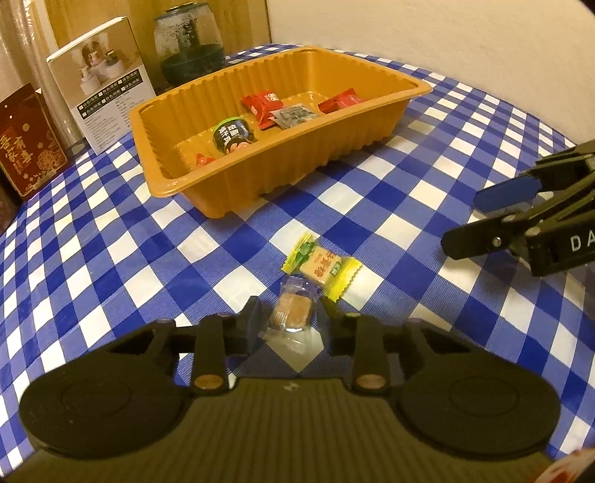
What distance is the yellow-green wrapped snack located at 322,266 from the camera at?
Answer:
Roughly 17.7cm from the viewpoint.
Range to the orange tray located at 295,175?
Answer:
I'd estimate 23.7cm.
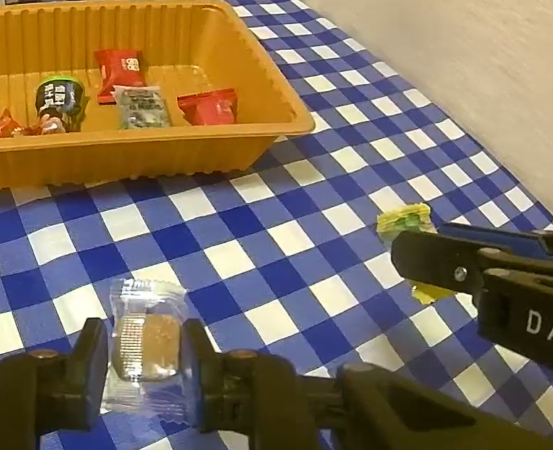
What distance is the surface at 349,199 from the camera at?
Answer:
Roughly 44.5cm from the viewpoint.
Range to the surface at 359,349?
Answer:
I'd estimate 34.6cm.
